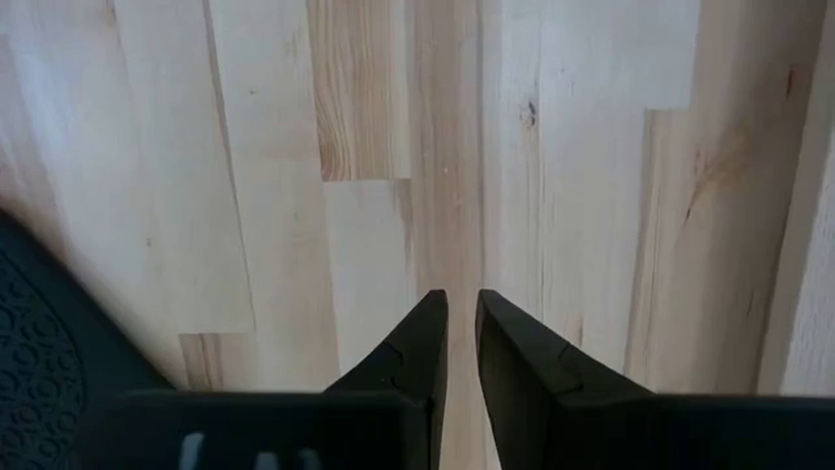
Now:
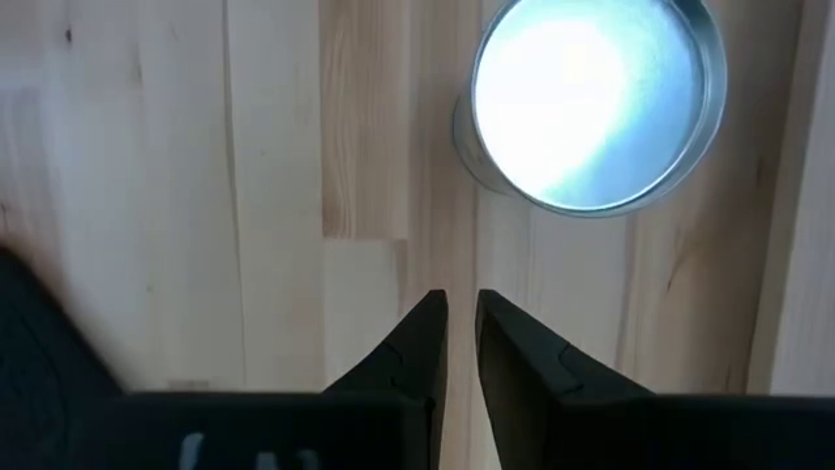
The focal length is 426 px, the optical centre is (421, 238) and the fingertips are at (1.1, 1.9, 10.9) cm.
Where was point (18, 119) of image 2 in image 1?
out of view
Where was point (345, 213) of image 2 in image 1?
[343, 154]
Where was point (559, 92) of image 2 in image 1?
out of view
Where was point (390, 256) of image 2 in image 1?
[394, 197]
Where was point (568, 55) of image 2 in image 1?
out of view
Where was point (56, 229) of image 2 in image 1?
[48, 183]
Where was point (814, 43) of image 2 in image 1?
out of view
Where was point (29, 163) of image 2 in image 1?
[10, 116]
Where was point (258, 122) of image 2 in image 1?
[245, 60]
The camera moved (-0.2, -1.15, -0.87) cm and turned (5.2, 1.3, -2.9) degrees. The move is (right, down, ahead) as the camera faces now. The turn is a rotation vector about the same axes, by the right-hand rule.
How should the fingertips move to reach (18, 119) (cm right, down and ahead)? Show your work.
Same point in image 1: out of view, so can't triangulate
Depth by eye ~ 21.0 cm
Right of the camera ~ -20.1 cm
Down from the camera ~ -5.9 cm
From the fingertips = (right, down, depth) - fingertips = (-20.1, -5.9, 21.0) - (1.1, 1.9, 10.9) = (-21.2, -7.8, 10.1) cm
Is that point where the fingertips would close? no
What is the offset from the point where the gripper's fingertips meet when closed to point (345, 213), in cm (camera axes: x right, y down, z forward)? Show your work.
Same point in image 1: (343, 154)
Lens distortion: small
Without the rotation = (343, 154) rotated by (-5.2, -1.3, 2.9) degrees = (337, 189)
Shift in y = 189 - 213 = -24 px
Pixels from centre = 189 - 238 = -49 px
Depth = (focal length * move down - pixels from centre * move ahead) / shift = (426 * (-1.15) - (-49) * (-0.87)) / (-24) = (-489.9 - 42.63) / (-24) = -532.53 / (-24) = 22.2 cm
Right of the camera = (x - centre x) * depth / focal length = (345 - 421) * 22.2 / 426 = -4.0 cm
Down from the camera = (y - centre y) * depth / focal length = (213 - 238) * 22.2 / 426 = -1.3 cm
From the fingertips = (right, down, depth) - fingertips = (-4.0, -1.3, 22.2) - (1.1, 1.9, 10.9) = (-5.1, -3.2, 11.3) cm
Is that point where the fingertips would close? no
